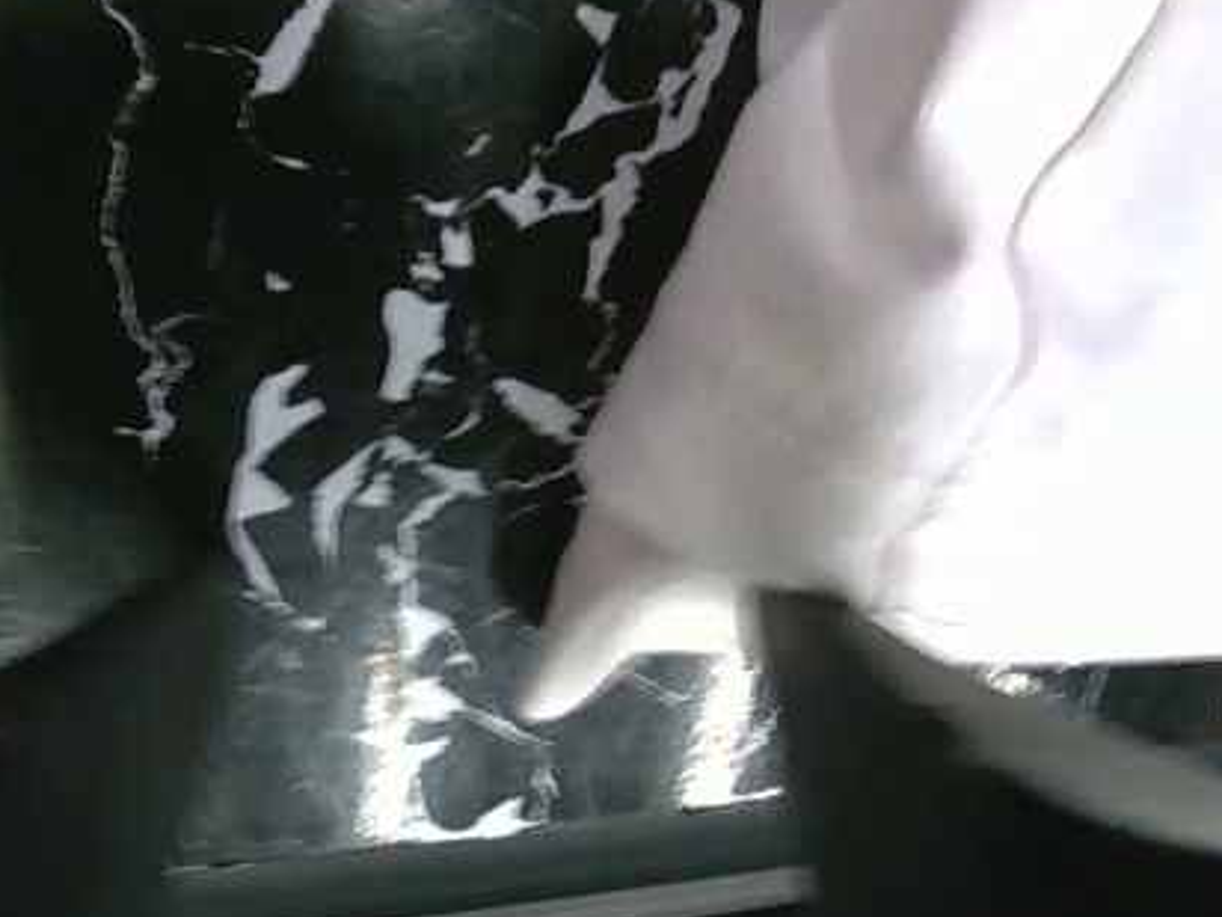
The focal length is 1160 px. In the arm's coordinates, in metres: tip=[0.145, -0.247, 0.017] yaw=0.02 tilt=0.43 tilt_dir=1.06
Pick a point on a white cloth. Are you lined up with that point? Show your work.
White cloth: pixel (1193, 4)
Spot straight below the gripper: (465, 552)
Error right in the image ≈ 0.075 m
Error up in the image ≈ 0.073 m
Image right, in the arm's axes = (cos(yaw), sin(yaw)) = (cos(0.02), sin(0.02)) = (1.000, 0.020)
Image up, in the arm's axes = (-sin(yaw), cos(yaw)) = (-0.020, 1.000)
Move = error right × image right + error up × image up = 0.075 × (1.000, 0.020) + 0.073 × (-0.020, 1.000) = (0.074, 0.074) m
Goal = tip + move = (0.145, -0.247) + (0.074, 0.074) = (0.219, -0.173) m
Length of the move = √(0.074² + 0.074²) = 0.105 m
Lined up (within 0.02 m)? 0.105 ≥ 0.02, so no
